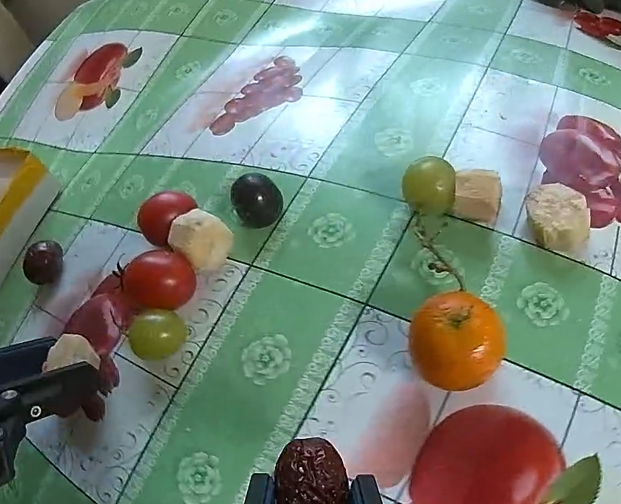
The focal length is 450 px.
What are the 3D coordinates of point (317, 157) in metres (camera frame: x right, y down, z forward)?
(0.004, -0.054, 0.248)

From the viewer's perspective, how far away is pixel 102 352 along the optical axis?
213 millimetres

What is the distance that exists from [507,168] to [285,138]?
128 millimetres

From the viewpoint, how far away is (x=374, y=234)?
0.209m

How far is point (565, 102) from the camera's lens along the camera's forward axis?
238 millimetres

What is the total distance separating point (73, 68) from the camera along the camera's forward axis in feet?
1.263

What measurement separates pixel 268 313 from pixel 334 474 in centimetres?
10.4

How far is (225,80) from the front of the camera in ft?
1.083

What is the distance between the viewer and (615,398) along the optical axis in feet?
0.459

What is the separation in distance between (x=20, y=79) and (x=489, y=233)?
0.513 meters

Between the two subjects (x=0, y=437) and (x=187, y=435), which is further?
(x=187, y=435)

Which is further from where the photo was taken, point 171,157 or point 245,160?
point 171,157

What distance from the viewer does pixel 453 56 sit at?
0.283m

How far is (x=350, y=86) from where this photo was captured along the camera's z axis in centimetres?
28.3

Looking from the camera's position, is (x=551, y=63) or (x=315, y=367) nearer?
(x=315, y=367)

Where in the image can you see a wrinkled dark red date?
(311, 490)

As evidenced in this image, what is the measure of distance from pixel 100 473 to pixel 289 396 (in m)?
0.101

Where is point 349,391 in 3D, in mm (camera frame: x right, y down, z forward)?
(15, 55, 169)
